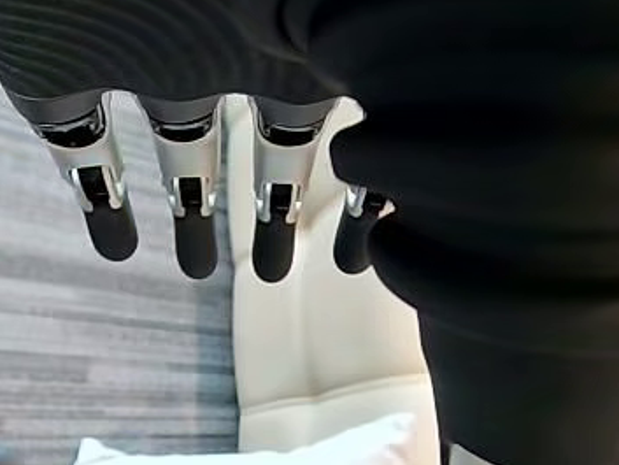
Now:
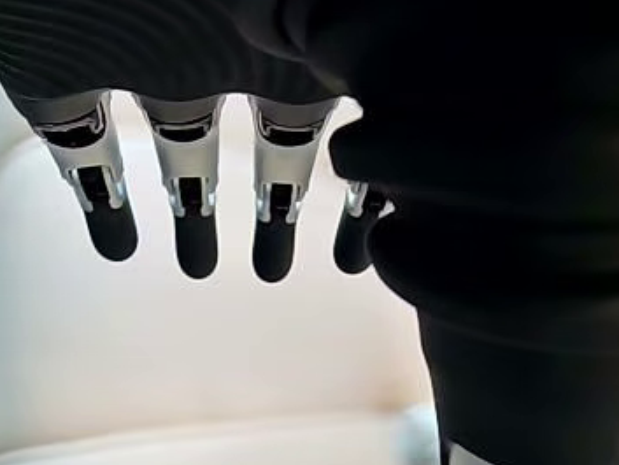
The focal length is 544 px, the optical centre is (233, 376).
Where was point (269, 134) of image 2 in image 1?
on the gripper
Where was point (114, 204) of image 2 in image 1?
on the gripper
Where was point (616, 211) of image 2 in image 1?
on the gripper
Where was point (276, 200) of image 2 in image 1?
on the gripper
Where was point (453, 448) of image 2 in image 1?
on the gripper
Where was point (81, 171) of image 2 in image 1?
on the gripper
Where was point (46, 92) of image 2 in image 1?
on the gripper
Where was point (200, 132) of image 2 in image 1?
on the gripper
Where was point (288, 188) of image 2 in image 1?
on the gripper
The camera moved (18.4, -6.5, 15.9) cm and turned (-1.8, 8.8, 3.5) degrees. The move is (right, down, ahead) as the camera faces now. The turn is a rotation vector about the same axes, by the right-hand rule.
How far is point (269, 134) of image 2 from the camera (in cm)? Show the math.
Same point in image 1: it moves with the camera, so can't triangulate
Depth ≈ 13.7 cm
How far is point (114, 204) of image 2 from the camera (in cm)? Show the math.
Same point in image 1: it moves with the camera, so can't triangulate
Depth ≈ 16.2 cm
